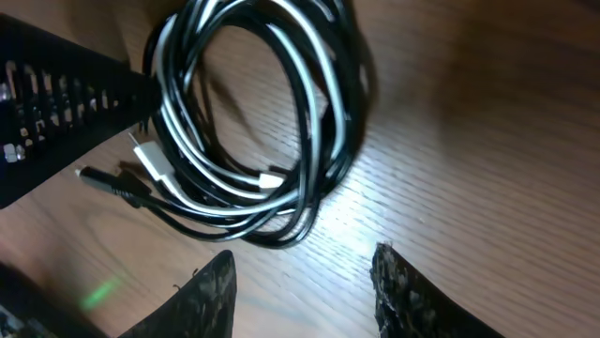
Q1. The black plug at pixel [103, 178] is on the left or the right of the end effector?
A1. Left.

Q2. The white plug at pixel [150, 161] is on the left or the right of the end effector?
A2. Left.

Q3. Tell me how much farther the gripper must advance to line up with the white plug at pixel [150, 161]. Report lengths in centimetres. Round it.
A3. 8 cm.

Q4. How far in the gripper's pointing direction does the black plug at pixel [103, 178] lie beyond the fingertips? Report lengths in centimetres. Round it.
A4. 10 cm.

